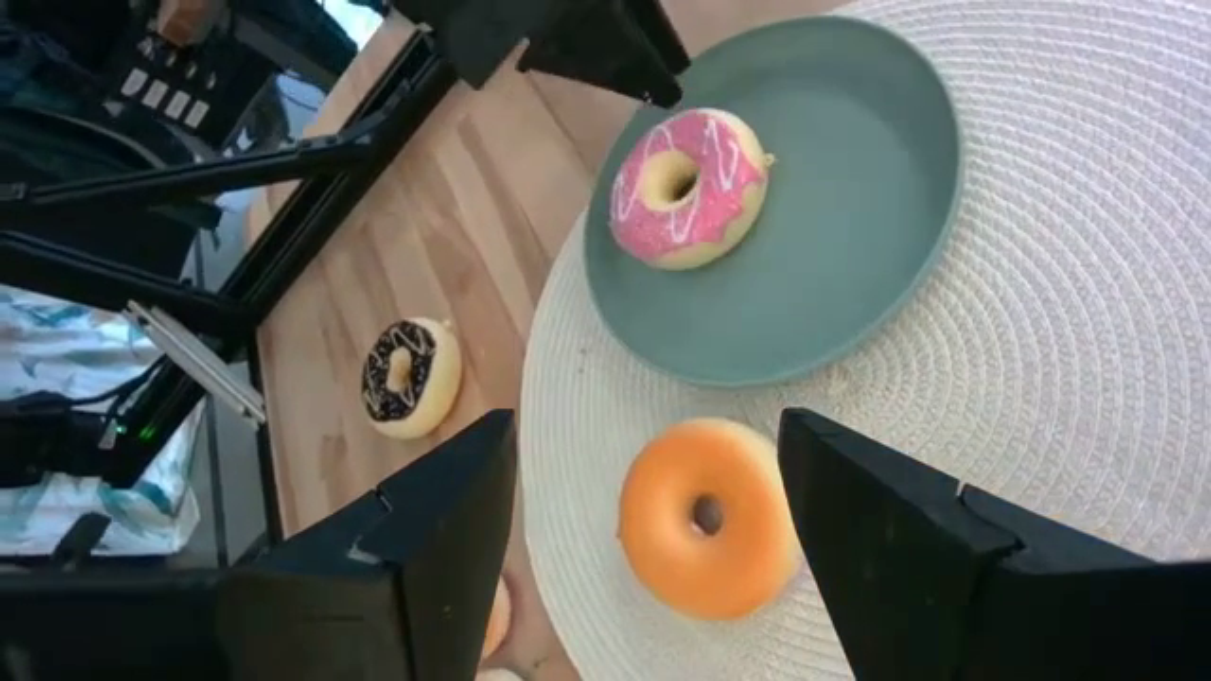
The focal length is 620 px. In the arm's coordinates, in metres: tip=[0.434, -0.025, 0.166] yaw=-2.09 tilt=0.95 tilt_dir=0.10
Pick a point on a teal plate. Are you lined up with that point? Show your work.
Teal plate: pixel (852, 226)
Going straight down, the gripper lands at: (912, 509)
Offset right in the picture ≈ -0.003 m
Offset up in the picture ≈ 0.122 m
Picture right, in the arm's axes = (cos(yaw), sin(yaw)) = (cos(-2.09), sin(-2.09)) = (-0.496, -0.868)
Picture up, in the arm's axes = (-sin(yaw), cos(yaw)) = (0.868, -0.496)
Move = offset right * picture right + offset up * picture up = -0.003 * (-0.496, -0.868) + 0.122 * (0.868, -0.496) = (0.107, -0.058) m
Target = tip + move = (0.434, -0.025) + (0.107, -0.058) = (0.541, -0.083) m
Distance to move = sqrt(0.107^2 + (-0.058)^2) = 0.122 m
Lined up (within 0.02 m)? 0.122 >= 0.02, so no
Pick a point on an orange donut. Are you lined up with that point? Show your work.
Orange donut: pixel (710, 515)
Going straight down, the gripper lands at: (912, 509)
Offset right in the picture ≈ -0.072 m
Offset up in the picture ≈ 0.001 m
Picture right, in the arm's axes = (cos(yaw), sin(yaw)) = (cos(-2.09), sin(-2.09)) = (-0.496, -0.868)
Picture up, in the arm's axes = (-sin(yaw), cos(yaw)) = (0.868, -0.496)
Move = offset right * picture right + offset up * picture up = -0.072 * (-0.496, -0.868) + 0.001 * (0.868, -0.496) = (0.037, 0.062) m
Target = tip + move = (0.434, -0.025) + (0.037, 0.062) = (0.471, 0.037) m
Distance to move = sqrt(0.037^2 + 0.062^2) = 0.072 m
Lined up (within 0.02 m)? 0.072 >= 0.02, so no
